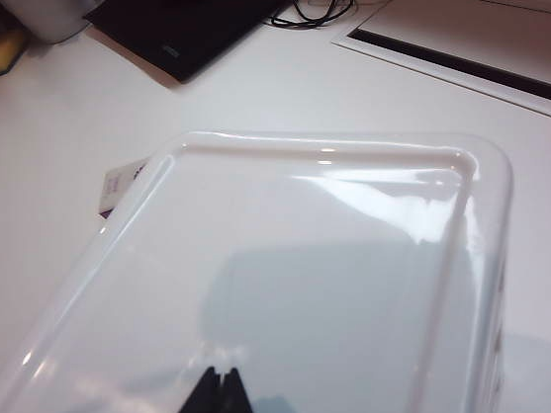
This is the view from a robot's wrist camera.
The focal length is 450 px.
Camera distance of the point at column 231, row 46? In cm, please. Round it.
56 centimetres.
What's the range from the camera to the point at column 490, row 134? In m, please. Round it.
0.33 metres.
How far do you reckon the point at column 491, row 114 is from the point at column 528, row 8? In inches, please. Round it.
5 inches.
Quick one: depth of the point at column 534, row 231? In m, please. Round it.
0.28 metres.
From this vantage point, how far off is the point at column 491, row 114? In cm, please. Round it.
35 centimetres.
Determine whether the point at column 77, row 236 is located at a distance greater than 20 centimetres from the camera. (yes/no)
Yes.
